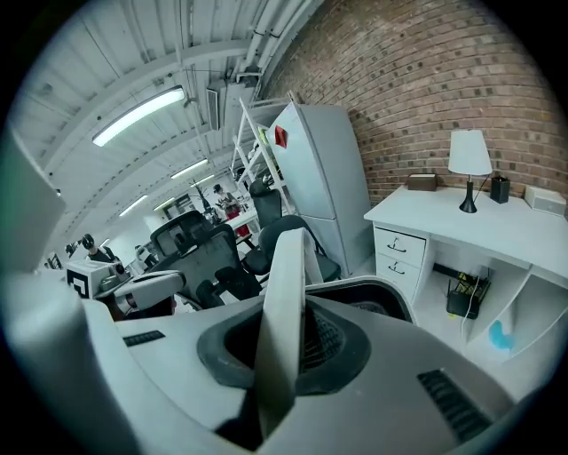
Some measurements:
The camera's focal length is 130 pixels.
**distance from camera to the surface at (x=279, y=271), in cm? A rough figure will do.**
10 cm

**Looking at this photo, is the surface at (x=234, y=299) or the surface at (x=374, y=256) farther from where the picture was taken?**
the surface at (x=374, y=256)

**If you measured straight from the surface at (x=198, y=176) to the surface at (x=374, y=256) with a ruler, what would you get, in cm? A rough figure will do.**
517 cm

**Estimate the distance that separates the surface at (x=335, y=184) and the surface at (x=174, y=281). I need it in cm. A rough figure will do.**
103 cm

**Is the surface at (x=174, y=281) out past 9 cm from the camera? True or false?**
true

